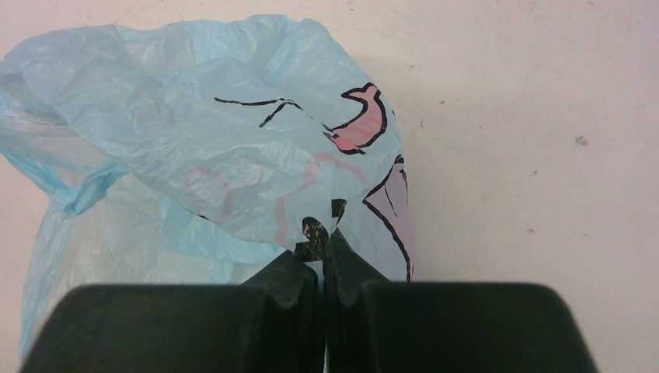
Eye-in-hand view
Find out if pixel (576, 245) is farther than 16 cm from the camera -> yes
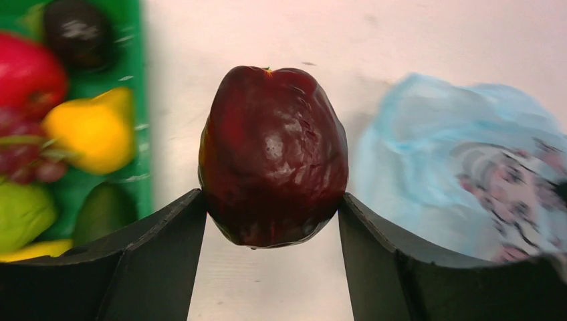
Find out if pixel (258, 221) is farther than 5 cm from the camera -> yes
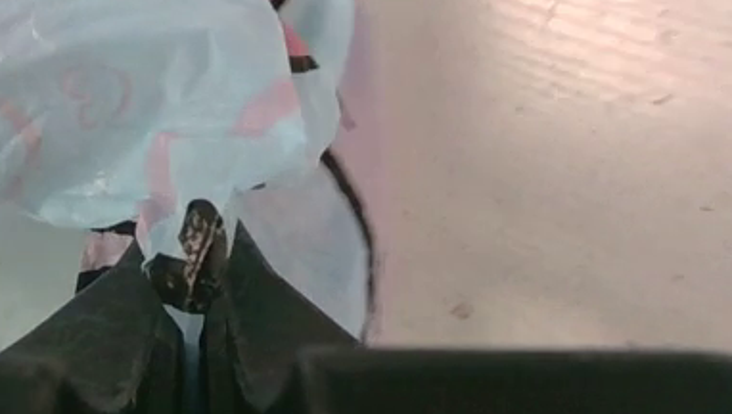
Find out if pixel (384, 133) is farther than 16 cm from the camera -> yes
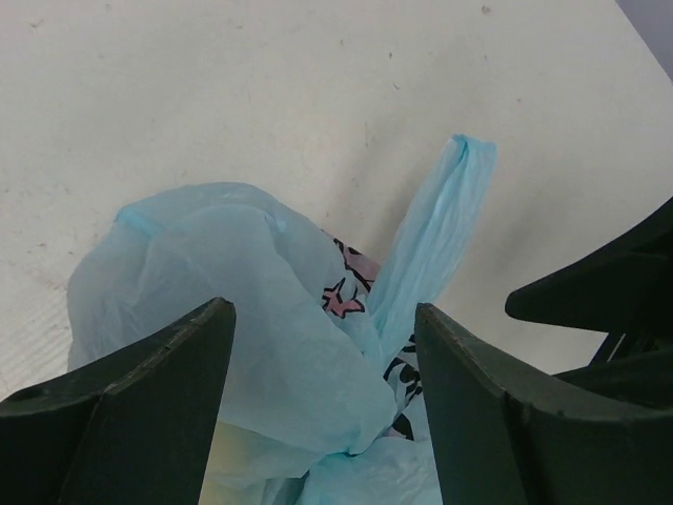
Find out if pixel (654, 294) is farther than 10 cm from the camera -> yes
